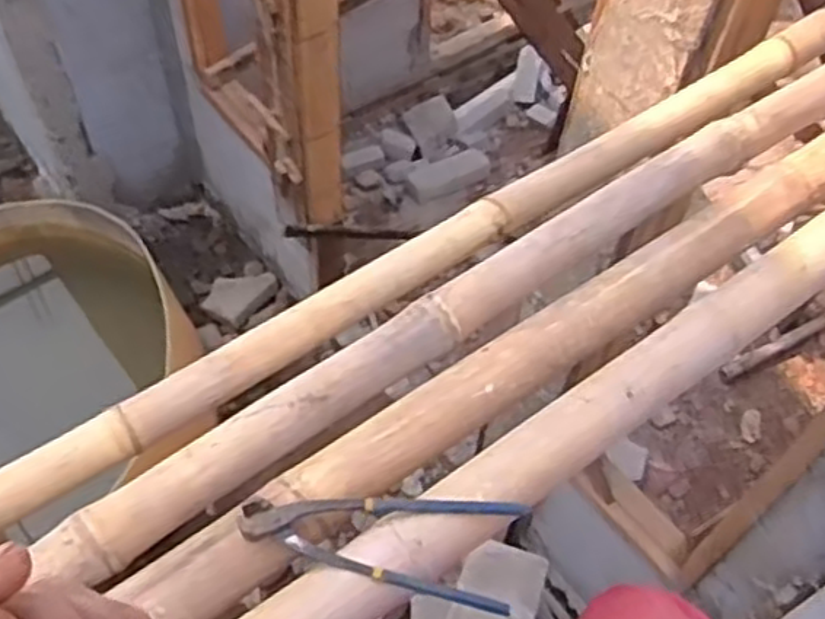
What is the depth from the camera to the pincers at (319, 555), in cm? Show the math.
Edge pixels: (240, 529), (528, 511)
True size across the line of sight ~ 22.4 cm
Size in the image = sqrt((528 - 240)**2 + (529 - 511)**2) = 289 px
Focal length ~ 900 px
Distance = focal length * true size / size in the image = 900 * 22.4 / 289 = 69.8 cm
